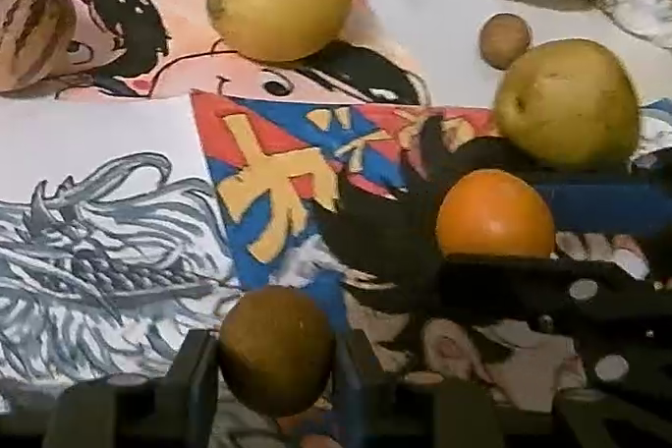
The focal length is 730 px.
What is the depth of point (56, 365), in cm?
17.9
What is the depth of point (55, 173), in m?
0.229
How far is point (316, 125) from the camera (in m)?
0.279
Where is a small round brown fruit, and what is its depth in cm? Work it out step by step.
Pixel: (275, 335)
Opposite edges: (276, 286), (276, 417)
Apparent size = 417 − 286 = 131 px
Real size ≈ 2.8 cm
Distance = focal length × real size / apparent size = 730 × 2.8 / 131 = 15.6 cm
